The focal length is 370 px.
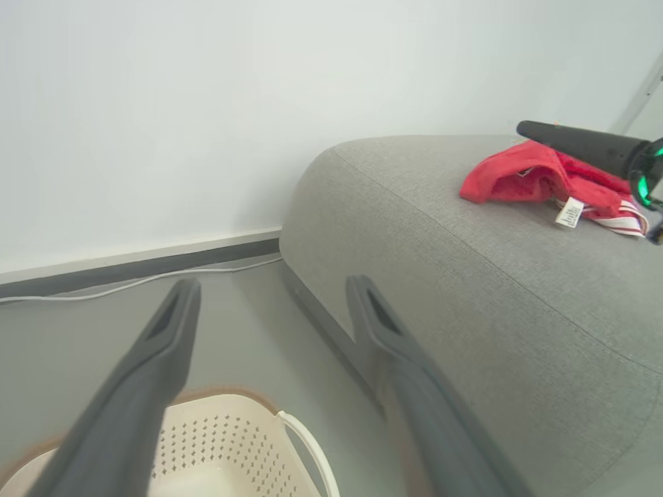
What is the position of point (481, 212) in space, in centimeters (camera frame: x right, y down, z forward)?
(18.3, -4.4, 47.0)

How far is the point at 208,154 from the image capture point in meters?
0.641

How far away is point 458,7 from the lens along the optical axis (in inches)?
29.65

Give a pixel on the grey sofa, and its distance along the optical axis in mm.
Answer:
(474,289), 415 mm

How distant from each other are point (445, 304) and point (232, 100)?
0.467m

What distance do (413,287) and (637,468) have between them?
0.271 metres

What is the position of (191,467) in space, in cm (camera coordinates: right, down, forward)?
(-17.4, 27.7, 42.5)

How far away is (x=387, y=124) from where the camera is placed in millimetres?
866

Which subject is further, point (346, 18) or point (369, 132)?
point (369, 132)

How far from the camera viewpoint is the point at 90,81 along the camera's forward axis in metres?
0.461

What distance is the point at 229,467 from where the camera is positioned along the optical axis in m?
0.439

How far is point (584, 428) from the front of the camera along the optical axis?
34.8 centimetres

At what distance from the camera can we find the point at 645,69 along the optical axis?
51.85 inches

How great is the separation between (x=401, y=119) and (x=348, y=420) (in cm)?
66.2

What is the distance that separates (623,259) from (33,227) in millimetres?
813

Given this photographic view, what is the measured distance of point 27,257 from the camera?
54.9 cm

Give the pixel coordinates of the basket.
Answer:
[243,438]

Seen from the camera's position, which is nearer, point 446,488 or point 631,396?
point 446,488

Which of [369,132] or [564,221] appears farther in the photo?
[369,132]
